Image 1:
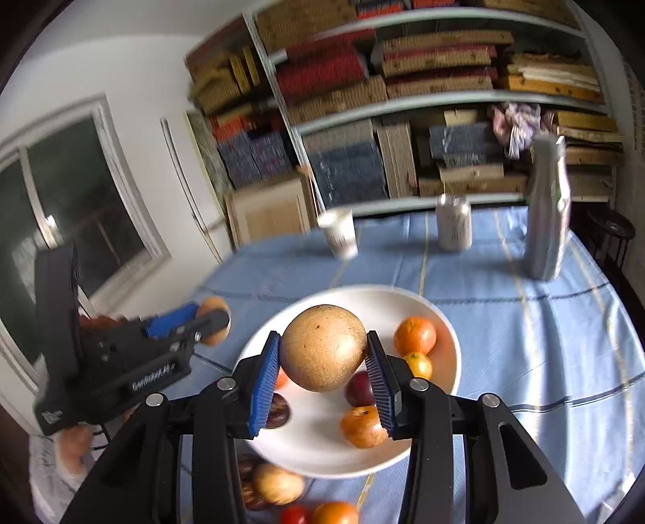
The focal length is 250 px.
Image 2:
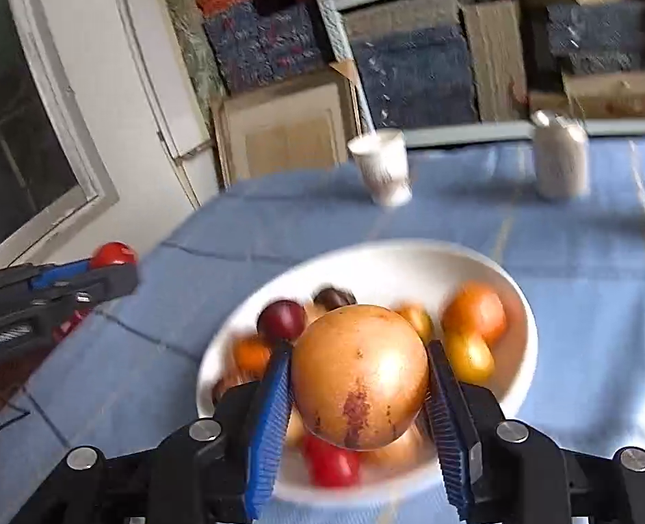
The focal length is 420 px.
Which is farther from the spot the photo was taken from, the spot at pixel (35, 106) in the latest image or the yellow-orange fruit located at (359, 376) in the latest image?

the spot at pixel (35, 106) in the latest image

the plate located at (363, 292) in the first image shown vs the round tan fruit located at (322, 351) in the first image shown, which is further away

the plate

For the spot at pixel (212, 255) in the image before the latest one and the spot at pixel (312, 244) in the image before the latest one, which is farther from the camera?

the spot at pixel (212, 255) in the image before the latest one

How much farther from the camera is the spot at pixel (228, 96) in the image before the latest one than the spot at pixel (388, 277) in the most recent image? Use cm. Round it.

81 centimetres

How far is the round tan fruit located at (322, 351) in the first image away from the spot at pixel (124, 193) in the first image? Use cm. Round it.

approximately 155 centimetres

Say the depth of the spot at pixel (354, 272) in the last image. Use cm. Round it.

approximately 41 centimetres

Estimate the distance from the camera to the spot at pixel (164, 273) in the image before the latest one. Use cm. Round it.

approximately 123 centimetres

